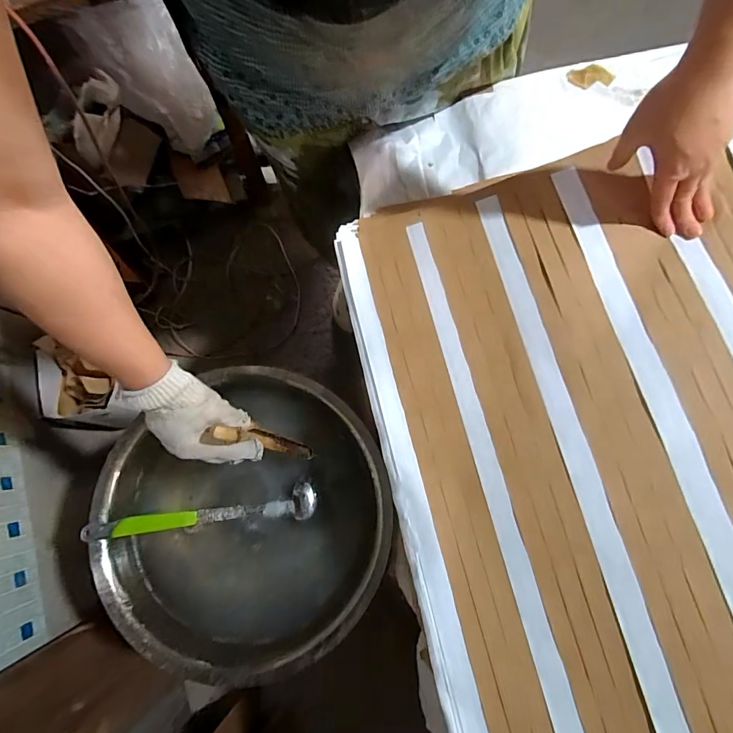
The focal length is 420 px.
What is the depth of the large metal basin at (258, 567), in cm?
57.6
